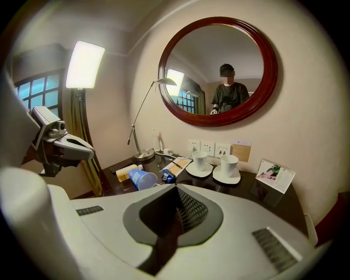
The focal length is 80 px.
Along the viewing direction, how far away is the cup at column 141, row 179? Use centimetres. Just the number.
29
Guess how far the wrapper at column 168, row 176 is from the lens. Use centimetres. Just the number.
38
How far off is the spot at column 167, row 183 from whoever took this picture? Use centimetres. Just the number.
37
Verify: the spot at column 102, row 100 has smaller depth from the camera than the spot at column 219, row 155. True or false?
False
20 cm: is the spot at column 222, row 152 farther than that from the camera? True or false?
True
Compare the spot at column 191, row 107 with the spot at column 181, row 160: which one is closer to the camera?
spot at column 191, row 107
